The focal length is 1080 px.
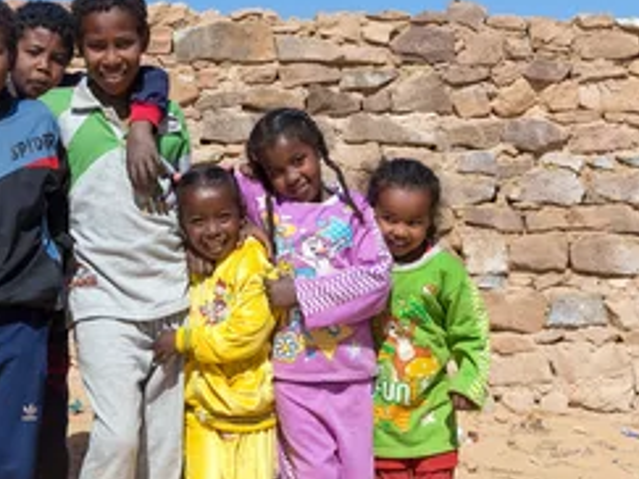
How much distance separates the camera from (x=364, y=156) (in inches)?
212

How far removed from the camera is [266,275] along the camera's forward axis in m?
3.11

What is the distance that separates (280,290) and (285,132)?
477 millimetres

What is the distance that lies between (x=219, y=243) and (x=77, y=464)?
61.5 inches

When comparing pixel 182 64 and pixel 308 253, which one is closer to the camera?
pixel 308 253

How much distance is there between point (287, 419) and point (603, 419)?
2.74 metres

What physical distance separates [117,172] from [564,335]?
125 inches

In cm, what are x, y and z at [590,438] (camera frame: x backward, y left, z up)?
(-535, -124, -92)

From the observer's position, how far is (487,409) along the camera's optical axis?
5454 mm

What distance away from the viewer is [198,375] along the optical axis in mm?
3156

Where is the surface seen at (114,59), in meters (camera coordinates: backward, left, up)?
(-3.02, 0.58, 0.51)

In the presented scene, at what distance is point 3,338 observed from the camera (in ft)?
9.26

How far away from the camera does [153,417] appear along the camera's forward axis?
3080 millimetres

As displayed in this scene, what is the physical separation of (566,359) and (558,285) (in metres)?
0.36

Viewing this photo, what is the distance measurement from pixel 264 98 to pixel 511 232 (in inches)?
55.2

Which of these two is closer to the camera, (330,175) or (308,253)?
(308,253)

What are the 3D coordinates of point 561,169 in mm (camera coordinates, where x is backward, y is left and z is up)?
(-5624, -1192, 355)

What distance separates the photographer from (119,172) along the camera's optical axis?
3.01 metres

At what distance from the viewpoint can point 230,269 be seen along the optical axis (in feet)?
10.2

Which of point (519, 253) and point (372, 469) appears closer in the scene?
point (372, 469)

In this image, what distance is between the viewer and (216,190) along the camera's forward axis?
305 cm
